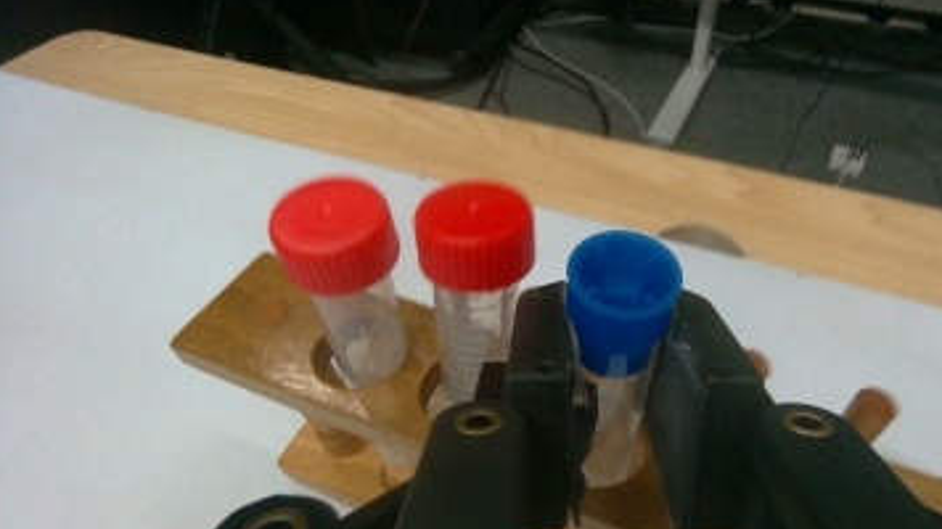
Cropping away the half of the image without the blue-capped tube, which half would be kept, right or left? Return JSON.
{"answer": "right"}
Slicing the image top to bottom at a point between the blue-capped tube and the red cap seen at [332, 231], would the red cap seen at [332, 231] be in the right or left half? Return JSON.
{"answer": "left"}
